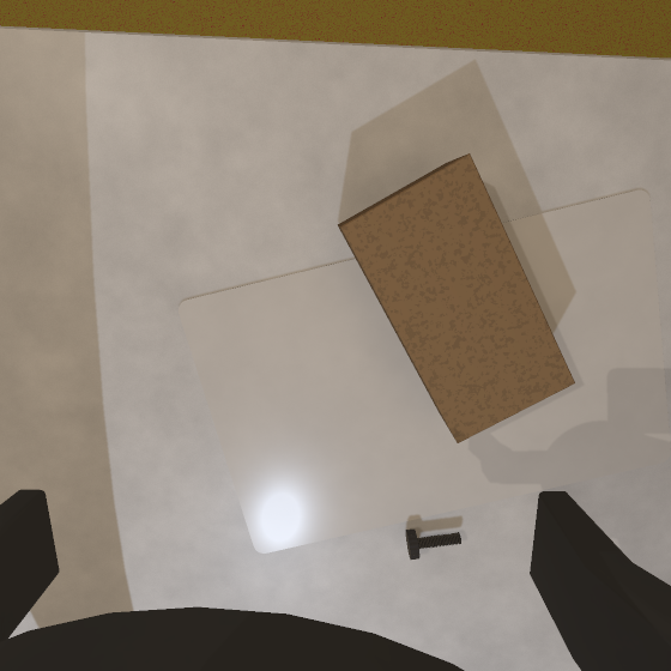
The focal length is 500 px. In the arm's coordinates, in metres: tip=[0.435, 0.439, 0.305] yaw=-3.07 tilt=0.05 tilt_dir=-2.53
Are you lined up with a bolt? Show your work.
Bolt: pixel (428, 542)
Where the gripper would land: (312, 294)
Error right in the image ≈ 0.095 m
Error up in the image ≈ -0.212 m
Image right, in the arm's axes = (cos(yaw), sin(yaw)) = (cos(-3.07), sin(-3.07)) = (-0.997, -0.072)
Image up, in the arm's axes = (-sin(yaw), cos(yaw)) = (0.072, -0.997)
Move = error right × image right + error up × image up = 0.095 × (-0.997, -0.072) + (-0.212) × (0.072, -0.997) = (-0.110, 0.205) m
Target = tip + move = (0.435, 0.439) + (-0.110, 0.205) = (0.325, 0.644) m
Length of the move = √((-0.110)² + 0.205²) = 0.233 m
Lined up (within 0.02 m)? 0.233 ≥ 0.02, so no
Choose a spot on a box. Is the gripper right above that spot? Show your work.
Box: pixel (458, 298)
Where the gripper would land: (312, 294)
Error right in the image ≈ 0.097 m
Error up in the image ≈ 0.005 m
Image right, in the arm's axes = (cos(yaw), sin(yaw)) = (cos(-3.07), sin(-3.07)) = (-0.997, -0.072)
Image up, in the arm's axes = (-sin(yaw), cos(yaw)) = (0.072, -0.997)
Move = error right × image right + error up × image up = 0.097 × (-0.997, -0.072) + 0.005 × (0.072, -0.997) = (-0.096, -0.012) m
Target = tip + move = (0.435, 0.439) + (-0.096, -0.012) = (0.339, 0.427) m
Length of the move = √((-0.096)² + (-0.012)²) = 0.097 m
Lined up (within 0.02 m)? 0.097 ≥ 0.02, so no
